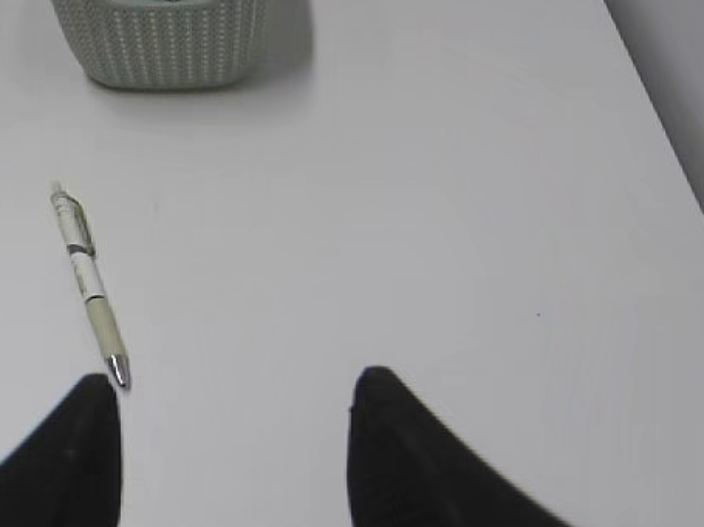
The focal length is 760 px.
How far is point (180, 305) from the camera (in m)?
0.41
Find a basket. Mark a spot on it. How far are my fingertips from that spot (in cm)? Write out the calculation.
Where the fingertips would meet: at (238, 432), depth ~ 12.1 cm
Basket: at (135, 39), depth ~ 46.6 cm
Ahead = object depth - fingertip depth = 46.6 - 12.1 = 34.5 cm
Right of the fingertips ~ -6.7 cm
Down from the fingertips ~ -16.9 cm
Total distance = sqrt(ahead**2 + right**2 + down**2) = sqrt(34.5**2 + (-6.7)**2 + (-16.9)**2) = 39.0 cm
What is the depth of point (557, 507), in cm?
34.6
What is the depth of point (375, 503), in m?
0.10
